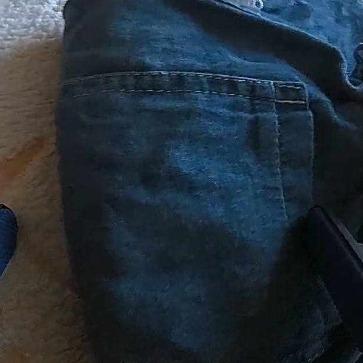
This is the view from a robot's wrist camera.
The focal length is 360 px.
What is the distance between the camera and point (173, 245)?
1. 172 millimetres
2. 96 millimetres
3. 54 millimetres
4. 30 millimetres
2
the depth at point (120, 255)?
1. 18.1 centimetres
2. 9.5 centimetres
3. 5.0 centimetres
2
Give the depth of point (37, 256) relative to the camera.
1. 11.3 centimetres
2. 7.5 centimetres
1
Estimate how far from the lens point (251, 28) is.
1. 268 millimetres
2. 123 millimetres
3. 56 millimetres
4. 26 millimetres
2
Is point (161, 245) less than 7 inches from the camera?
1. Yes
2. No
1
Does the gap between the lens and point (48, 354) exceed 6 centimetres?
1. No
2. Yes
2
